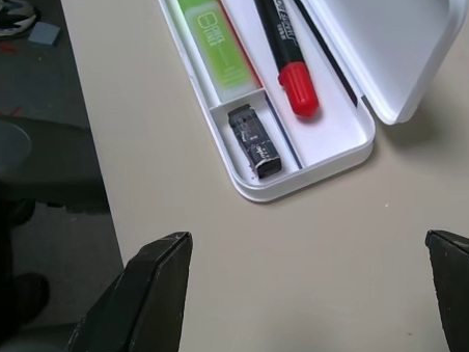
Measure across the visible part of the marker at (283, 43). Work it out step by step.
Actual size ≈ 1.7 cm
Opposite edges: (270, 48), (296, 40)
Size in pixels = √((296 − 270)² + (48 − 40)²) = 27 px
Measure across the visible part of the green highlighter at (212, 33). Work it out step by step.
Actual size ≈ 2.4 cm
Opposite edges: (195, 41), (229, 27)
Size in pixels = √((229 − 195)² + (41 − 27)²) = 37 px
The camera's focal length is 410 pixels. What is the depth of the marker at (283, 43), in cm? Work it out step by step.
Distance from the camera = focal length × actual size ÷ size in pixels = 410 × 1.7 ÷ 27 = 25.8 cm
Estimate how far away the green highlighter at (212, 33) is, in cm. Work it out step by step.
Distance from the camera = focal length × actual size ÷ size in pixels = 410 × 2.4 ÷ 37 = 26.6 cm
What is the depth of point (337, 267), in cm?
21.7
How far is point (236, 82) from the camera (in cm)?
24.9
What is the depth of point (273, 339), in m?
0.21
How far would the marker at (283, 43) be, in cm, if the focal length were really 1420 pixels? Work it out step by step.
Distance from the camera = focal length × actual size ÷ size in pixels = 1420 × 1.7 ÷ 27 = 89.4 cm
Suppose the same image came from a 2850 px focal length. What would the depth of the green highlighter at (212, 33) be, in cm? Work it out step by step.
Distance from the camera = focal length × actual size ÷ size in pixels = 2850 × 2.4 ÷ 37 = 184.9 cm
